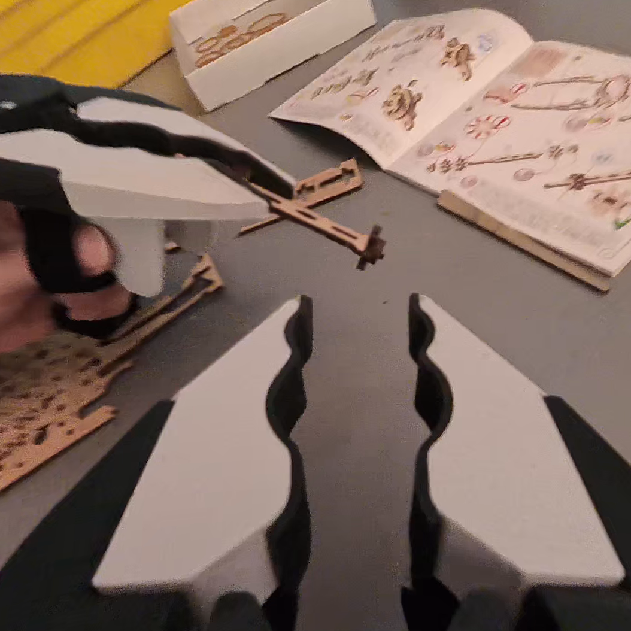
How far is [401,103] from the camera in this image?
31.2 cm

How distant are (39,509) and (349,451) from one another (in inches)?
6.26

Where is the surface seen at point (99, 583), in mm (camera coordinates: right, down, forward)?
(-28, 35, 65)

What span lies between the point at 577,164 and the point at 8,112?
0.827 ft

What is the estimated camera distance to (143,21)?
0.55 metres

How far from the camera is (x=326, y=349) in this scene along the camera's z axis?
0.767ft

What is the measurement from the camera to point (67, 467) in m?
0.26

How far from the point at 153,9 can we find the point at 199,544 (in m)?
0.62

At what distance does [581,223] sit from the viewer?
0.21 metres

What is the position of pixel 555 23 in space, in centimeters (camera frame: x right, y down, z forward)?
(16.7, -19.9, 32.4)

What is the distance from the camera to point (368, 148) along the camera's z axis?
30.3 centimetres

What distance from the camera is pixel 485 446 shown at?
0.258ft

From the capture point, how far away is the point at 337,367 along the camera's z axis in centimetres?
22.5

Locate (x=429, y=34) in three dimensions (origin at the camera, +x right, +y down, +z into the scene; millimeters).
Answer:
(84, -199, 347)

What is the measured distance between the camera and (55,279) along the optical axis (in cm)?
19.9
